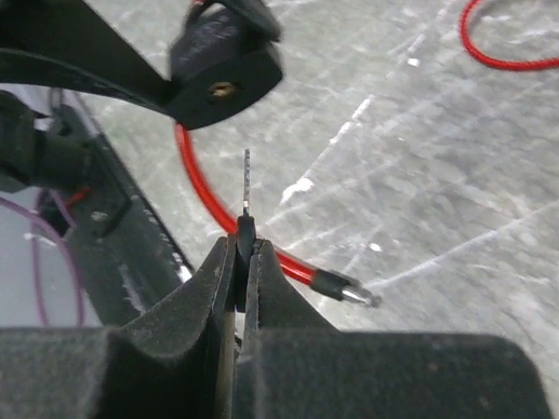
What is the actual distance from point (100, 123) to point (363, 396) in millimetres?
579

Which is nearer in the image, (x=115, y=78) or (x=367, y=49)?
(x=115, y=78)

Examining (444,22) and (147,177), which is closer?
(444,22)

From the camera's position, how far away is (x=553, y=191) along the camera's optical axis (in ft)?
0.956

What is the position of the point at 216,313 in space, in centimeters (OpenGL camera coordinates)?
(-1.1, -1.9, -8.6)

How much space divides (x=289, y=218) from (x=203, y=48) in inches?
7.82

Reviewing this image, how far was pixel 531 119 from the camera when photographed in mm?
304

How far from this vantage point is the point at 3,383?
0.031 meters

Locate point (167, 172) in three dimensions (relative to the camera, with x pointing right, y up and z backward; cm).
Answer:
(-11.5, 3.8, -47.5)

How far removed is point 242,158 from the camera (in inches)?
16.81

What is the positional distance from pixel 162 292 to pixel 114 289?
6.6 centimetres

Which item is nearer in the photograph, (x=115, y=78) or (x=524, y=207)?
(x=115, y=78)

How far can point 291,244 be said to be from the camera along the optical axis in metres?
0.384

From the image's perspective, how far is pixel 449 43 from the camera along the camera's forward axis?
1.119 ft

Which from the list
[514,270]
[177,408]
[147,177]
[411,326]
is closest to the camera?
[177,408]

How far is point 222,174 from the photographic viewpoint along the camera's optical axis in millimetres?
436

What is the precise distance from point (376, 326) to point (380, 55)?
208 mm

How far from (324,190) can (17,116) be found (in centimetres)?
31.0

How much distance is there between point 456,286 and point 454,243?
28 millimetres

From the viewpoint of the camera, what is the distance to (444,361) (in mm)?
33

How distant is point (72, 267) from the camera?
0.524 metres

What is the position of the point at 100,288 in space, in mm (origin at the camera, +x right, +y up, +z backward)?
(-190, -84, -493)

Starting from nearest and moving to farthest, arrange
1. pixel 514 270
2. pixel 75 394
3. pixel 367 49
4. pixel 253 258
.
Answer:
pixel 75 394 → pixel 253 258 → pixel 514 270 → pixel 367 49
